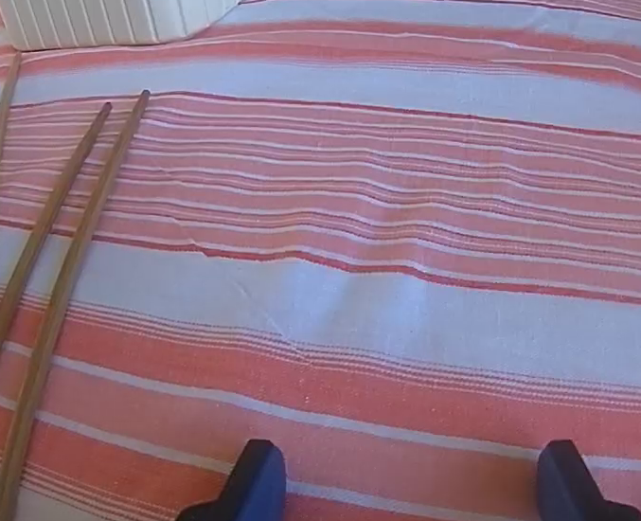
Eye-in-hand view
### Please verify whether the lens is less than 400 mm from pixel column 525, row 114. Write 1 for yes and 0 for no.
1

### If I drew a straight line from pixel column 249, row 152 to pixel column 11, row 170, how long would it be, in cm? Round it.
It comes to 11 cm.

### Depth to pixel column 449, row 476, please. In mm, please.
Around 117 mm.

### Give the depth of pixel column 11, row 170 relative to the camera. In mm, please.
222 mm or so.

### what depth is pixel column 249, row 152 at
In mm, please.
I'd estimate 205 mm.

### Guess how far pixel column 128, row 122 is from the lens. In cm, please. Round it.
It's roughly 23 cm from the lens.

